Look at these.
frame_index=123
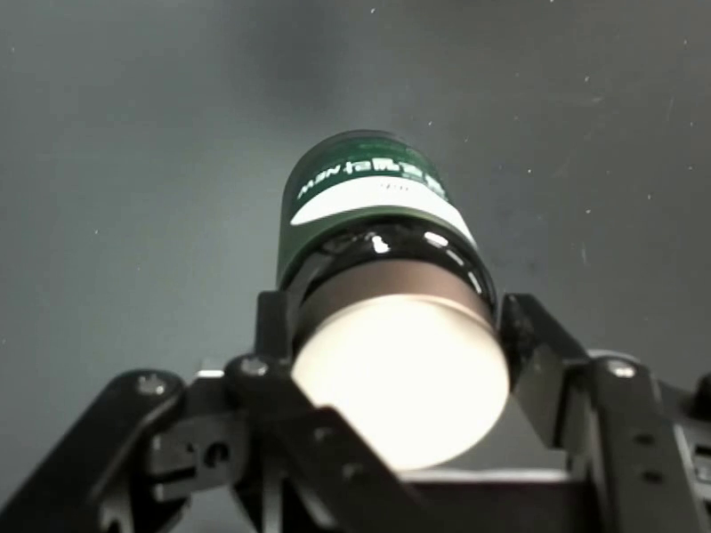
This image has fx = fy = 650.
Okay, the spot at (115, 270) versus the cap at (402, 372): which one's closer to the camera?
The cap at (402, 372).
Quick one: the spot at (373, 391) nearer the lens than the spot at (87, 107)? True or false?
True.
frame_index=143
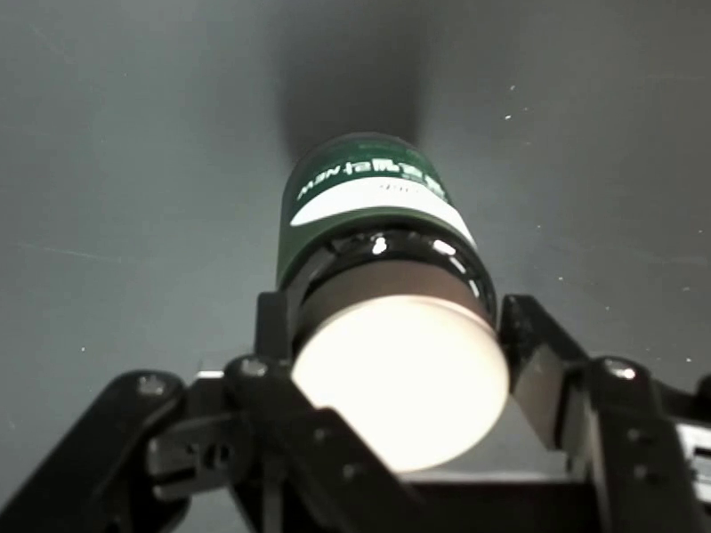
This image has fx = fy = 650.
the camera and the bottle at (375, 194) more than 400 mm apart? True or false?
False.
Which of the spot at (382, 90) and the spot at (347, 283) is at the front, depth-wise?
The spot at (347, 283).
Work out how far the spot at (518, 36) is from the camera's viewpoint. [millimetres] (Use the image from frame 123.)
455 mm.
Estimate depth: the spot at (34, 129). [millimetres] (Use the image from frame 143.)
293 mm.
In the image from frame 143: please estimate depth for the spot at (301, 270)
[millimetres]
183 mm.
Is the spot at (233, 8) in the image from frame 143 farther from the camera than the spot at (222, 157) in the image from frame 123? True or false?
False.
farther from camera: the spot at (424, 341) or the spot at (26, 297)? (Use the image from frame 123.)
The spot at (26, 297).
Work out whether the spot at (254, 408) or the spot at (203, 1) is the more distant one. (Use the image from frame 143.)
The spot at (203, 1).
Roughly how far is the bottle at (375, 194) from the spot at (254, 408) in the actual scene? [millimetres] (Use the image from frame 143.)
104 mm.
